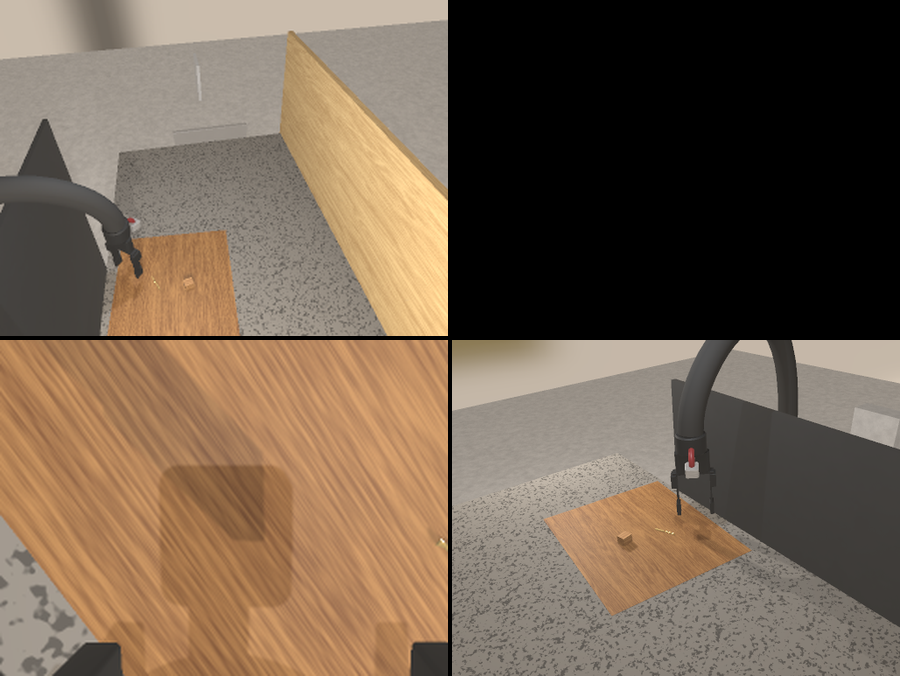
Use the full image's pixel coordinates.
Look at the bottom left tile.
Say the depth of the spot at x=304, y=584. 177 mm.
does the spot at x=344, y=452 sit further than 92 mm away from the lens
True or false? True.
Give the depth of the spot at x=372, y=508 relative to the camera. 173 mm.
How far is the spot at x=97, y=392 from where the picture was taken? 180 mm.
